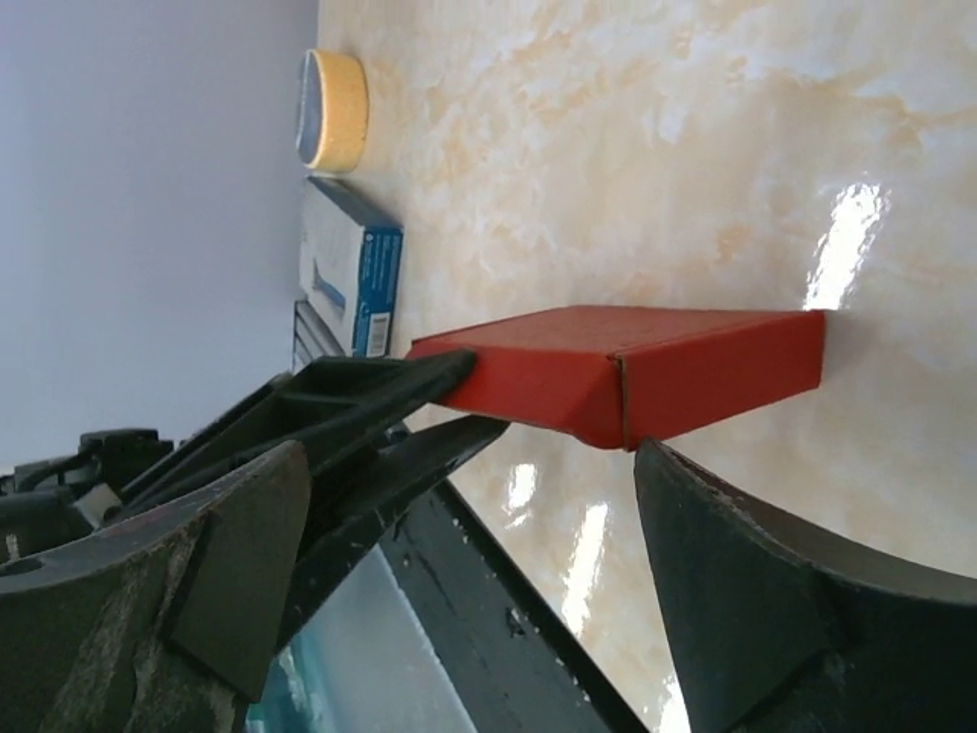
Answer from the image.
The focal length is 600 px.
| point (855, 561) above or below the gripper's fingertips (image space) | below |
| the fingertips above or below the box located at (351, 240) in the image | below |
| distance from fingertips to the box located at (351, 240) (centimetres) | 36 |
